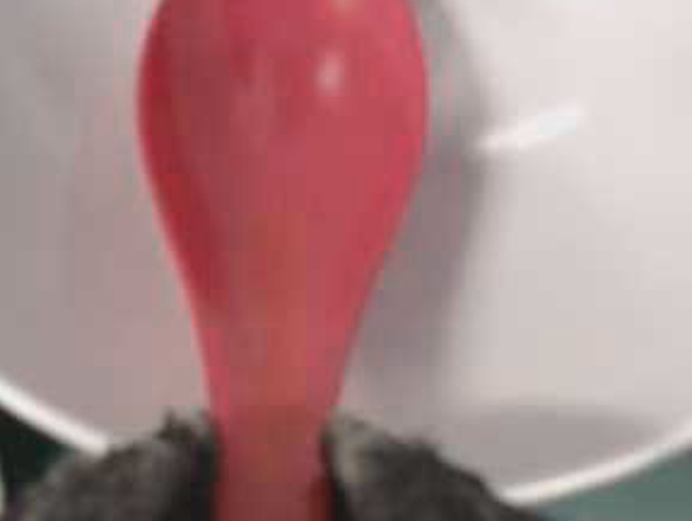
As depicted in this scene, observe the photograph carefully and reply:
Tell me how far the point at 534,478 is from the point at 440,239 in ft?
0.137

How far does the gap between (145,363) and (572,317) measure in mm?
53

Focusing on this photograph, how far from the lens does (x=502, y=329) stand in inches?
7.77

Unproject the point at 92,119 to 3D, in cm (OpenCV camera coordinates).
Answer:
(-3.4, -1.9, 21.0)

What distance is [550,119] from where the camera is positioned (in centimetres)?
21.4

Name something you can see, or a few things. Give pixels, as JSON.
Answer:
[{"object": "spoon", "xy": [278, 104]}]

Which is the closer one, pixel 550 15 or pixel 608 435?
pixel 608 435

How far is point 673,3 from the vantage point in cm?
20.8

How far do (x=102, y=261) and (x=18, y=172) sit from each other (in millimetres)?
16

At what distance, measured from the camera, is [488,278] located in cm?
20.4

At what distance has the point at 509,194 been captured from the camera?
0.211 metres

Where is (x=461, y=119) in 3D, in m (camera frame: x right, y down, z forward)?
(0.016, -0.019, 0.217)

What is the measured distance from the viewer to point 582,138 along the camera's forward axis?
8.31 inches

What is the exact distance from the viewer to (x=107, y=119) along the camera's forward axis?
0.210 meters

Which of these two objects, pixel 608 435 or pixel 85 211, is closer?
pixel 608 435

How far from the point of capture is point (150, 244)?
8.06 inches

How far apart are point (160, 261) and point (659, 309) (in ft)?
0.209
